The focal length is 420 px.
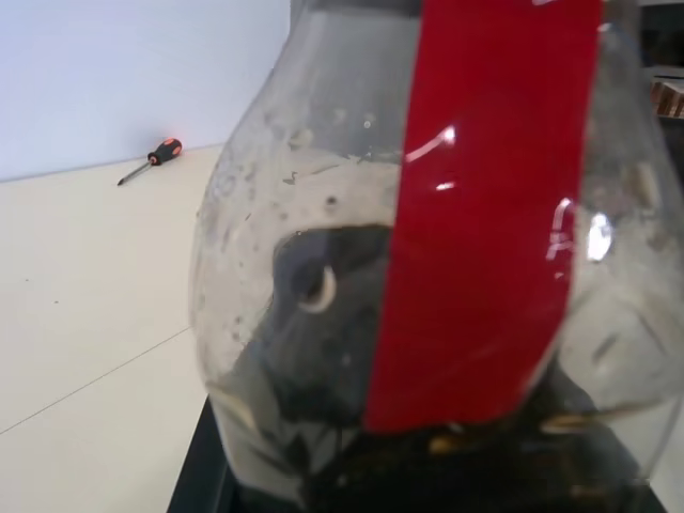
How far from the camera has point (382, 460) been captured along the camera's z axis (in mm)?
59

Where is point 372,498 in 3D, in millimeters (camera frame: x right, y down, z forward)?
(4, 30, 53)

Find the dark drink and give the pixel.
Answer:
(322, 363)

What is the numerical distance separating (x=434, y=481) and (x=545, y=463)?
0.02 meters

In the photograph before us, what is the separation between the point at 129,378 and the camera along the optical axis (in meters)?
0.26

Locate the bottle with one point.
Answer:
[428,268]

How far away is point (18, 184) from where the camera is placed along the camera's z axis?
50.8 cm

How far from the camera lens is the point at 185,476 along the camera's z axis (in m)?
0.07

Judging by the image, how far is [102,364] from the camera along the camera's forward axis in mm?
266

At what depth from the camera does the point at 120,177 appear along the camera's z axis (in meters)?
0.57

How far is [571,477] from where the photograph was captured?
0.06 meters

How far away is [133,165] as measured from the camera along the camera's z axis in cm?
62.2

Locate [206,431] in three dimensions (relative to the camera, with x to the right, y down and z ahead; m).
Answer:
(-0.026, 0.033, 0.081)
